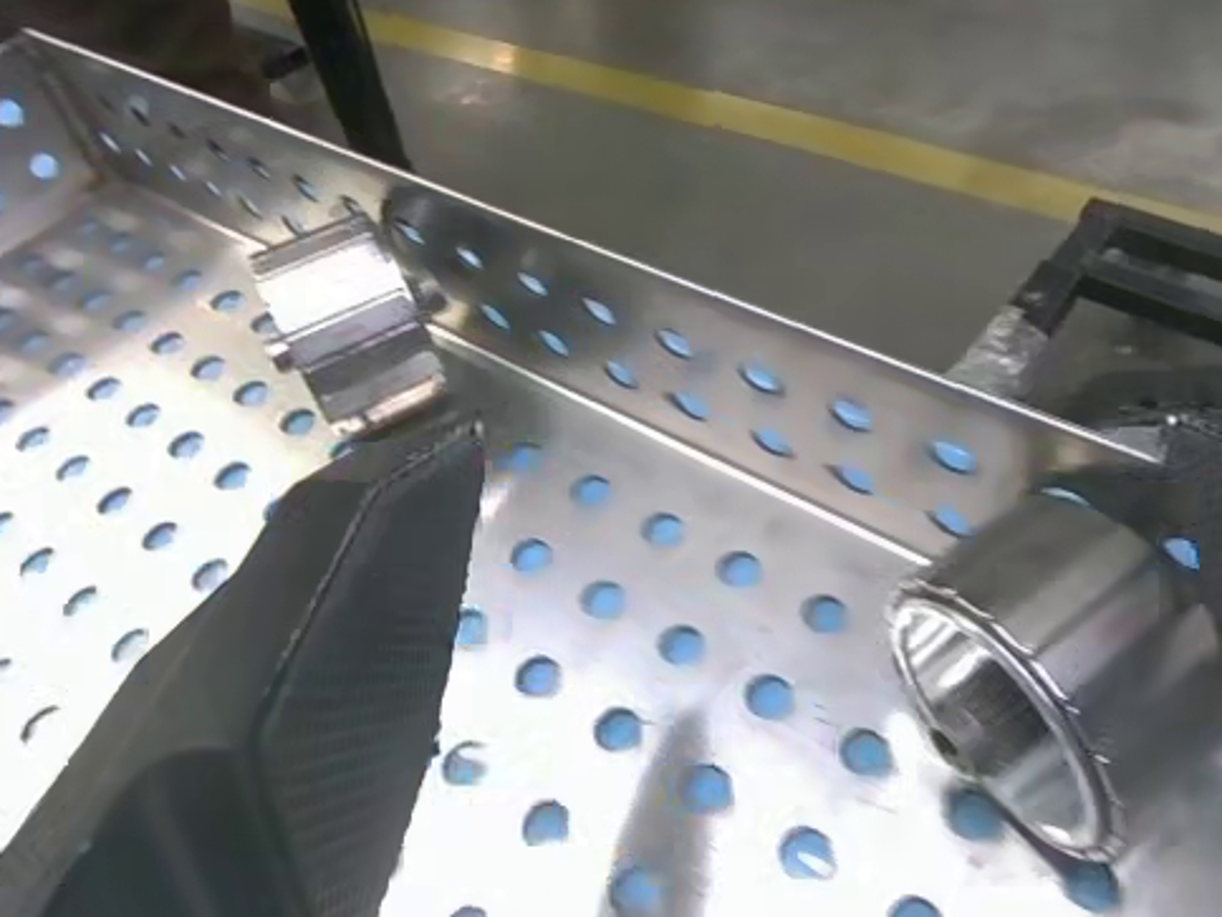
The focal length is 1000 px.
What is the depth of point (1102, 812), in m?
0.117
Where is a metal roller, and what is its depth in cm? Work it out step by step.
Location: (1064, 678)
Opposite edges: (962, 545), (1163, 795)
Size in pixels = sqrt((1163 - 962)**2 + (795 - 545)**2) = 321 px
Physical size ~ 3.8 cm
Depth = focal length * physical size / size in pixels = 1000 * 3.8 / 321 = 11.8 cm
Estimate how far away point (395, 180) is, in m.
0.191
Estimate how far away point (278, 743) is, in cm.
6.0
